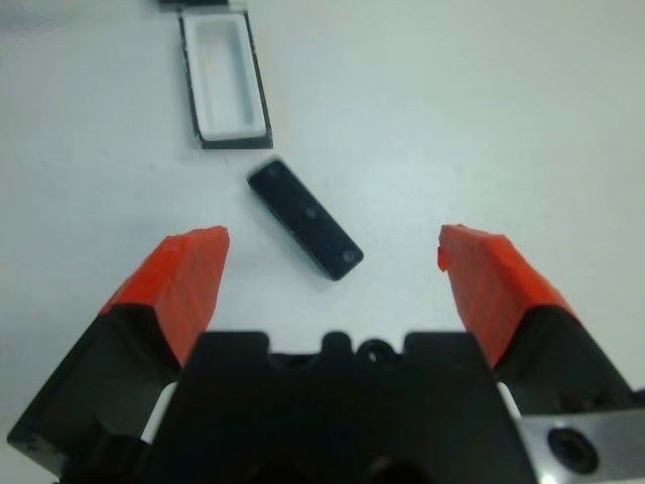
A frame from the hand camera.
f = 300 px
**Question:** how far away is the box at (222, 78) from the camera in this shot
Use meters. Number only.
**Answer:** 0.199

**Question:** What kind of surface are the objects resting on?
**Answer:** They are resting on a plain, pale, smooth surface.

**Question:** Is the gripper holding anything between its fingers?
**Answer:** No, there is nothing gripped between the fingers.

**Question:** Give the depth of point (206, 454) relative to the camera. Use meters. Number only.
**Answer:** 0.042

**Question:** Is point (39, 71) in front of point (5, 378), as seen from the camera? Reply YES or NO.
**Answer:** NO

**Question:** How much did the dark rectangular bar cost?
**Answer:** The photo can't show what the bar cost, so I can't tell.

